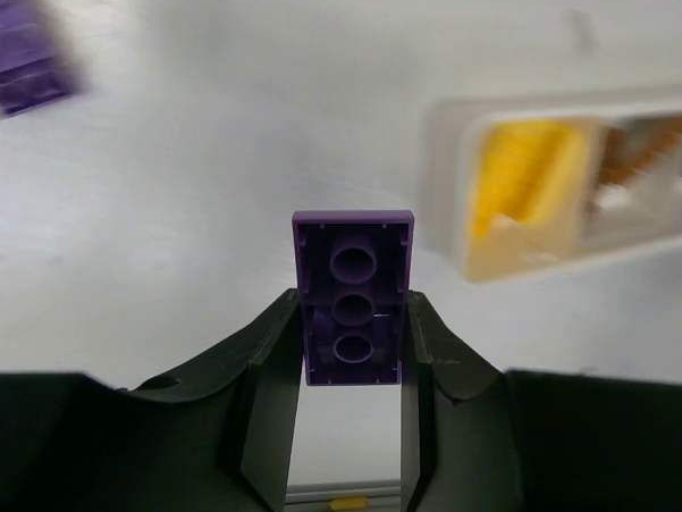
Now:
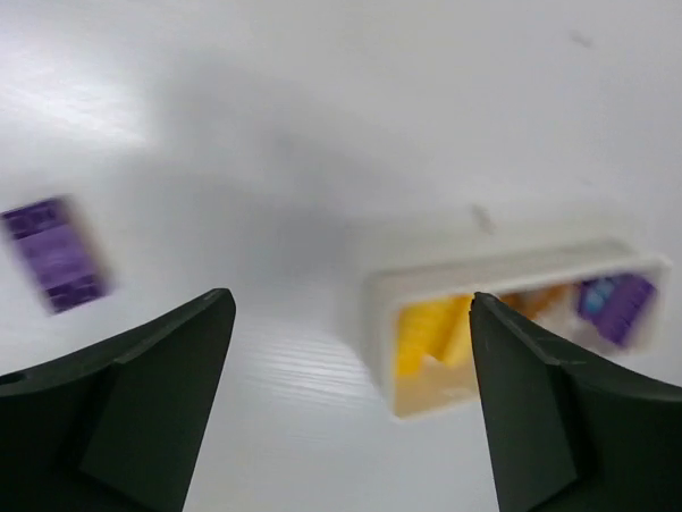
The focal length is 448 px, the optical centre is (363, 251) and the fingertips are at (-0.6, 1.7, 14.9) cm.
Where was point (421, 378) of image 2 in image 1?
[494, 242]
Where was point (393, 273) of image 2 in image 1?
[470, 102]
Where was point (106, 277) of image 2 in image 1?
[73, 69]
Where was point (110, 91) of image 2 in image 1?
out of view
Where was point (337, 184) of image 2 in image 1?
out of view
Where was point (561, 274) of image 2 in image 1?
out of view
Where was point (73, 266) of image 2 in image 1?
[22, 42]
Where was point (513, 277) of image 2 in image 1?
[623, 103]
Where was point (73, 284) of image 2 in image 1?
[24, 70]
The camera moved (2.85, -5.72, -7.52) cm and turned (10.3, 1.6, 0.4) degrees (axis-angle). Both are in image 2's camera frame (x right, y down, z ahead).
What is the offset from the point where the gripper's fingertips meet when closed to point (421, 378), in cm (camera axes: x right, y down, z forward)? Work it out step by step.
Same point in image 1: (494, 242)
Lens distortion: small
Without the rotation = (494, 242) rotated by (-10.3, -1.6, -0.4) degrees = (482, 322)
Parallax in x = 482 - 421 = 61 px
Pixels from centre = 482 - 363 = 119 px
Depth = (focal length · move right - pixels from centre · move ahead) / parallax = (448 · 2.85 - 119 · (-7.52)) / 61 = (1276.8 - (-894.88)) / 61 = 2171.68 / 61 = 35.6 cm
Right of the camera = (x - centre x) · depth / focal length = (421 - 363) · 35.6 / 448 = 4.6 cm
Down from the camera = (y - centre y) · depth / focal length = (378 - 251) · 35.6 / 448 = 10.1 cm
From the fingertips = (right, down, depth) - fingertips = (4.6, 10.1, 35.6) - (-0.6, 1.7, 14.9) = (5.2, 8.4, 20.7) cm
Between the fingers? no
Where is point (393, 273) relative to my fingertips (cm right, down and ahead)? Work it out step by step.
Same point in image 1: (470, 102)
Lens distortion: small
Without the rotation = (470, 102) rotated by (-10.3, -1.6, -0.4) degrees = (452, 187)
Parallax in y = 187 - 273 = -86 px
Pixels from centre = 187 - 251 = -64 px
Depth = (focal length · move down - pixels from centre · move ahead) / parallax = (448 · (-5.72) - (-64) · (-7.52)) / (-86) = (-2562.56 - 481.28) / (-86) = -3043.84 / (-86) = 35.4 cm
Right of the camera = (x - centre x) · depth / focal length = (393 - 363) · 35.4 / 448 = 2.4 cm
Down from the camera = (y - centre y) · depth / focal length = (273 - 251) · 35.4 / 448 = 1.7 cm
From the fingertips = (right, down, depth) - fingertips = (2.4, 1.7, 35.4) - (-0.6, 1.7, 14.9) = (3.0, 0.0, 20.5) cm
Between the fingers? no
